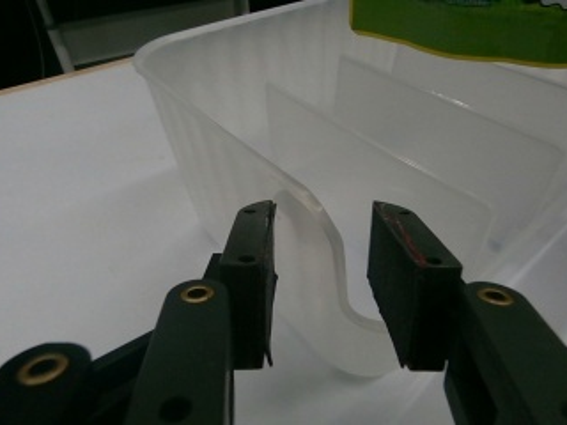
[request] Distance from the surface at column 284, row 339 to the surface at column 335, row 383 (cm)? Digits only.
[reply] 3
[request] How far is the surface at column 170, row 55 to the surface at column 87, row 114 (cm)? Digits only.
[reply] 15
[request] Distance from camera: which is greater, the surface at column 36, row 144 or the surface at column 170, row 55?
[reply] surface at column 36, row 144
